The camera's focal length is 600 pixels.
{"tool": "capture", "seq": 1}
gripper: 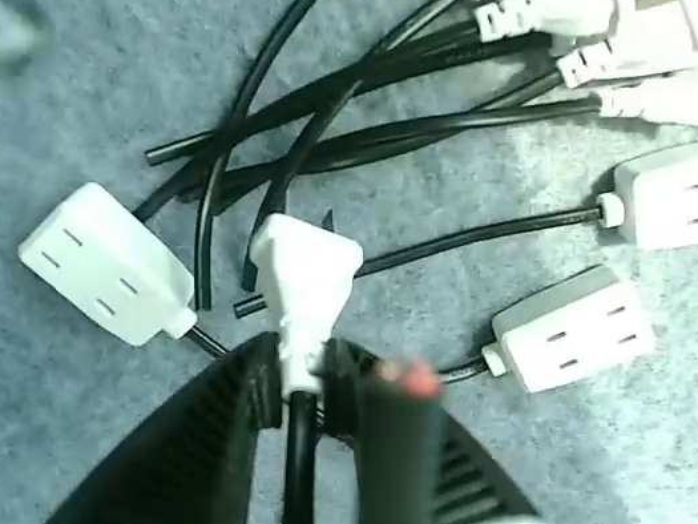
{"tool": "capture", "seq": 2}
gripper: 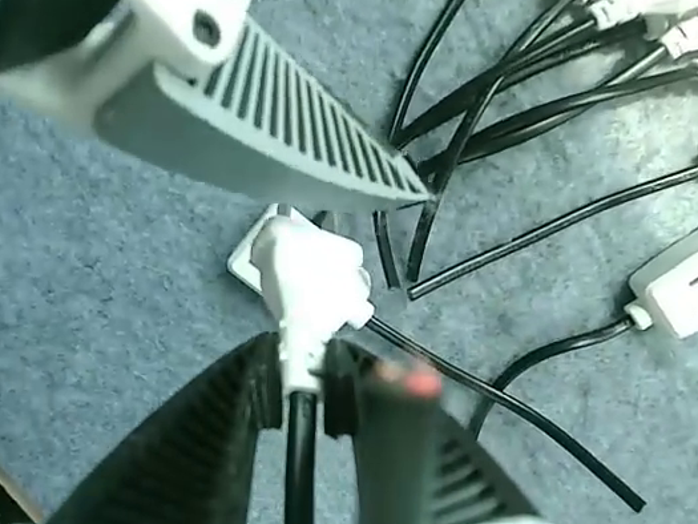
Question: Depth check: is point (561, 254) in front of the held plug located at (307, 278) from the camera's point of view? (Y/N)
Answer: N.

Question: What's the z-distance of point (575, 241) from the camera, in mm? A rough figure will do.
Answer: Around 243 millimetres.

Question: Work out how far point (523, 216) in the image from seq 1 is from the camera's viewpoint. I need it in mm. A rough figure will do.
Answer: Roughly 210 millimetres from the viewpoint.

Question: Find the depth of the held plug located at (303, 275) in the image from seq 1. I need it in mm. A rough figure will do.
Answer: Estimated at 135 millimetres.

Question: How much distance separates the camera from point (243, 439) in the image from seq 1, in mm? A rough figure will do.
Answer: Roughly 101 millimetres from the viewpoint.

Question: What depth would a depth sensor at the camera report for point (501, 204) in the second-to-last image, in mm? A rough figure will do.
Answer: About 208 millimetres.

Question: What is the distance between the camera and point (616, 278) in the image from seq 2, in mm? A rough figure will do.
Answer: Maybe 249 millimetres.

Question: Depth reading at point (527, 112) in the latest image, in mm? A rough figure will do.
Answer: It's 208 millimetres away.

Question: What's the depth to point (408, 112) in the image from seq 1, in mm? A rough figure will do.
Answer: The depth is 194 millimetres.

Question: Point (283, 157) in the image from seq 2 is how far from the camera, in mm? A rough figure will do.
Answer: Approximately 108 millimetres.

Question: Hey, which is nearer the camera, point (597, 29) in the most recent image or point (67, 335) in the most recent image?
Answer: That would be point (597, 29) in the most recent image.

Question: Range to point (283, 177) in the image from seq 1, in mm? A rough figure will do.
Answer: Looks like 178 millimetres.

